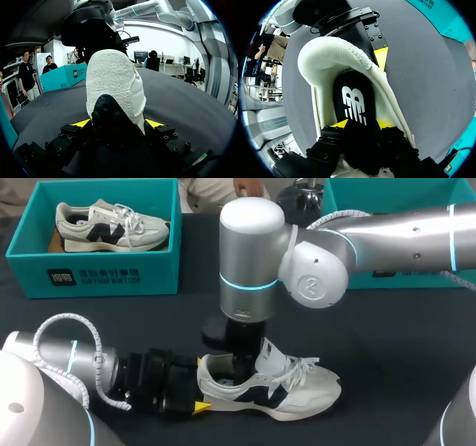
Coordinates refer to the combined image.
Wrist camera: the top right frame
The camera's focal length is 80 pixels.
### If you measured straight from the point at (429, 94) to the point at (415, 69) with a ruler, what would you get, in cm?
5.9 cm.

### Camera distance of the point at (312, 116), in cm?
16.5 cm.

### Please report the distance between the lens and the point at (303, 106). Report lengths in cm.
17.3 cm.

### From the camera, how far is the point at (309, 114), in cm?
16.8 cm.

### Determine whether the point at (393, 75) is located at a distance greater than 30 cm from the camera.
No.

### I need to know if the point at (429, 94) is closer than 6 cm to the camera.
No.

